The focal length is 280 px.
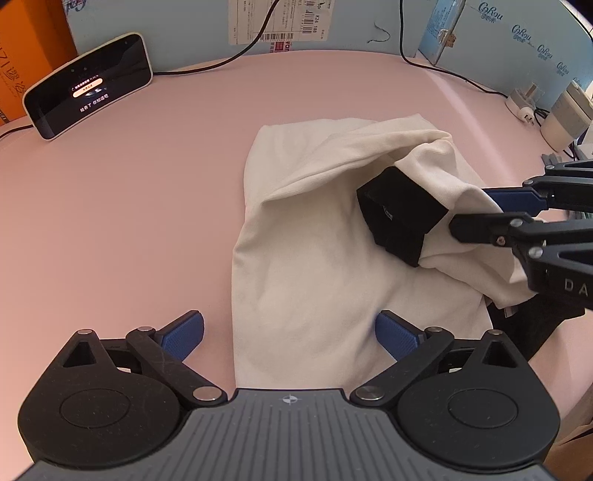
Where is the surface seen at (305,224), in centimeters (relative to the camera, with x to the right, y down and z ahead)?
(1.0, -1.3, 16.3)

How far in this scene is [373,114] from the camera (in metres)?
0.252

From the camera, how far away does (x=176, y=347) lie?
11.0cm

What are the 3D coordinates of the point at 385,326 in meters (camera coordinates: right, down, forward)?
(0.048, 0.040, 0.128)

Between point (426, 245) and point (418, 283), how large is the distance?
2.6 cm

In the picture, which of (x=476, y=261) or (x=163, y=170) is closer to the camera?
(x=476, y=261)

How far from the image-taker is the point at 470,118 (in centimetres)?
28.6

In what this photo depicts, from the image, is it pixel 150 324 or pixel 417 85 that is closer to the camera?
pixel 150 324

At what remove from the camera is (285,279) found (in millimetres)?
156

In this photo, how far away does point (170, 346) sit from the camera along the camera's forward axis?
105mm

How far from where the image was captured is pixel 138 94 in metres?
0.239

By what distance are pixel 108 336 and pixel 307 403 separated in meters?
0.151

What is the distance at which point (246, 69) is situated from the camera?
26.5 centimetres

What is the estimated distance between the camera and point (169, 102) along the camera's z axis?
0.234 metres

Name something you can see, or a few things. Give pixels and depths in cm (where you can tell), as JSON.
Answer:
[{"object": "black cuff", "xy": [400, 218], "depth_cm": 13.9}, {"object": "plug", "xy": [523, 103]}, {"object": "smart display", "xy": [89, 85], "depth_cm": 19.7}, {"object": "white garment", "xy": [308, 259], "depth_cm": 16.0}, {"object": "pink table", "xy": [129, 204], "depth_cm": 18.5}, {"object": "white jar", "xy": [566, 118]}]

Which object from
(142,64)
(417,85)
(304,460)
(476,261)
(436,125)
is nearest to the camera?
(304,460)

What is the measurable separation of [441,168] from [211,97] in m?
0.223

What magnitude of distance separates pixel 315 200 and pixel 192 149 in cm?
11.8
